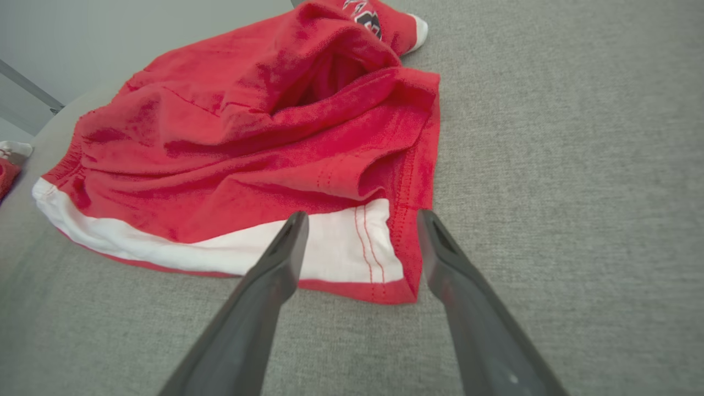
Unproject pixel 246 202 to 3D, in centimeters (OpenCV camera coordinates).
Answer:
(-5.8, 0.3, 14.9)

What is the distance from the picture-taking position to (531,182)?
0.399 feet

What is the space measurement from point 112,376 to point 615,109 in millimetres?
302

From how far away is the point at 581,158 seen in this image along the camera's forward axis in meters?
0.120

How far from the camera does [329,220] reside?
0.444 feet

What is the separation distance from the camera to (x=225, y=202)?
0.151 m

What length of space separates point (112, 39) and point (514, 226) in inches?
40.06

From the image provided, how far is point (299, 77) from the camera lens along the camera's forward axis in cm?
12.5

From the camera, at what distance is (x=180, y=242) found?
0.154 meters

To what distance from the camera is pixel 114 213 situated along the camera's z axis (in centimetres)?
17.1

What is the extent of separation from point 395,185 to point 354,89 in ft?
0.173

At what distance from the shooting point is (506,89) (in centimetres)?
15.1

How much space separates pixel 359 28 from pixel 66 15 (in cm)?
98.8

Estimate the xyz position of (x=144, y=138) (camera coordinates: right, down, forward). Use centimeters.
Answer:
(-14.8, -4.1, 19.0)

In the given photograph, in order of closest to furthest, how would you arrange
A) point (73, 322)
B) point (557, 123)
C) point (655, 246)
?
point (655, 246) → point (557, 123) → point (73, 322)

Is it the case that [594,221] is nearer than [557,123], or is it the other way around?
[594,221]

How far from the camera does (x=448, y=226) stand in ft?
0.405

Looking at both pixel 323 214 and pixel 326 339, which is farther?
pixel 323 214

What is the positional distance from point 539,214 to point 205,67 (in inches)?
9.26

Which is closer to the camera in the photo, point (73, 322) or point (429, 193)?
point (429, 193)

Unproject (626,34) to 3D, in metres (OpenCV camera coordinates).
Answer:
(0.161, -0.095, 0.149)

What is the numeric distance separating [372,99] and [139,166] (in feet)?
0.541

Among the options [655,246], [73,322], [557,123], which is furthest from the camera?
[73,322]
